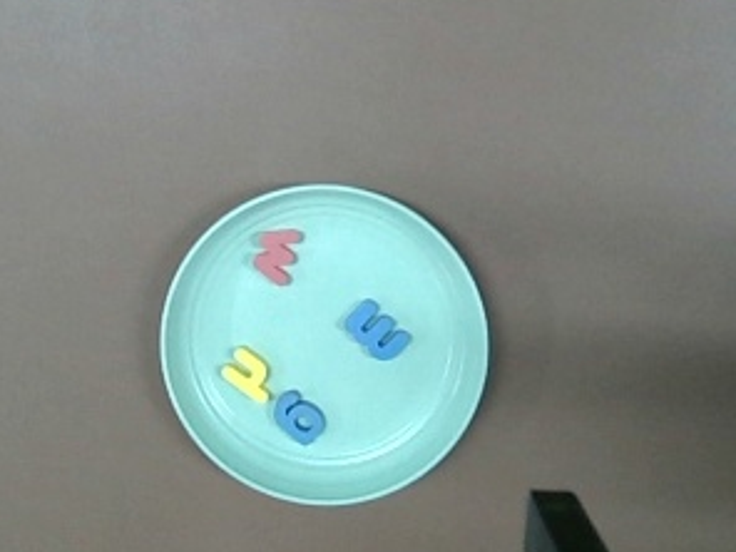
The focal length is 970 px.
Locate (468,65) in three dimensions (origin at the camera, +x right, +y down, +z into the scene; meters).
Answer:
(0.061, -0.128, 0.582)

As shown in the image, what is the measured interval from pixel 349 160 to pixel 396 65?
0.212 ft

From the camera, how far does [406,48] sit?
58.0 centimetres

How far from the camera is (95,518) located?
2.099 feet

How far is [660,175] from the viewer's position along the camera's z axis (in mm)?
596

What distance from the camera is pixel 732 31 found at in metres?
0.58

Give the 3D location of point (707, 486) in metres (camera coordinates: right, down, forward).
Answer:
(0.212, 0.130, 0.635)

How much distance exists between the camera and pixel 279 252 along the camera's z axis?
0.60 meters

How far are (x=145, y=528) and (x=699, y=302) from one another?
381 millimetres

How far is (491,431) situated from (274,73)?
0.26m

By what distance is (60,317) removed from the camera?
0.61 metres

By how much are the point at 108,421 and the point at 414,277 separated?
219mm

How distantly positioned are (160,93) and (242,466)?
23.8 cm

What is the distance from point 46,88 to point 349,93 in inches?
7.48

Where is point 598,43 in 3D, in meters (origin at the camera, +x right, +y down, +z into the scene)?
(0.139, -0.141, 0.580)

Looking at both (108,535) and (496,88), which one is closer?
(496,88)

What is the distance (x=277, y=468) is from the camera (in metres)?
0.62

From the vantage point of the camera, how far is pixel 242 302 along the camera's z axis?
607mm

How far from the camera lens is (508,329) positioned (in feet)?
2.02

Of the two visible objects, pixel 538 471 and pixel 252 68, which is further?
pixel 538 471

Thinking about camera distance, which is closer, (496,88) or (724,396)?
(496,88)
